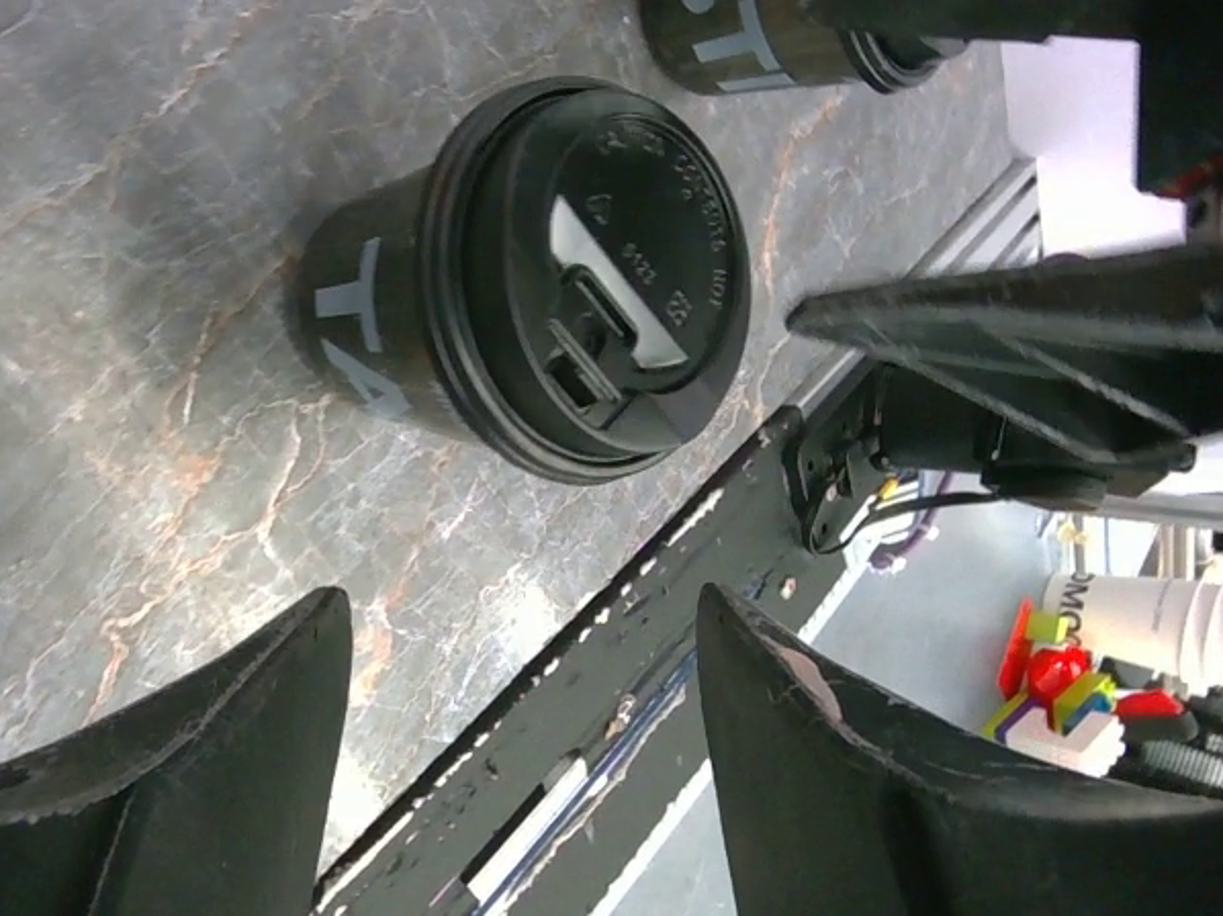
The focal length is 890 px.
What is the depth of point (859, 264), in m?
0.493
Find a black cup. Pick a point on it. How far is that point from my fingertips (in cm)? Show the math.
Where the fingertips would meet: pixel (519, 604), depth ≈ 14.9 cm
Black cup: pixel (526, 287), depth ≈ 17.3 cm
Ahead = object depth - fingertip depth = 17.3 - 14.9 = 2.4 cm
Right of the fingertips ≈ 0.1 cm
Down from the fingertips ≈ -5.9 cm
Straight-line distance = √(ahead² + right² + down²) = √(2.4² + 0.1² + (-5.9)²) = 6.4 cm
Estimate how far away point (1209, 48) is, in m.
0.182
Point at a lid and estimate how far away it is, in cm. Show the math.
Position in the image: (604, 244)
Opposite edges: (576, 95), (636, 456)
Span in the image = √((636 - 576)² + (456 - 95)²) = 366 px
Physical span ≈ 7.6 cm
Depth = focal length × physical span / span in the image = 890 × 7.6 / 366 = 18.5 cm
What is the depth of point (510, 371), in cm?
17.6
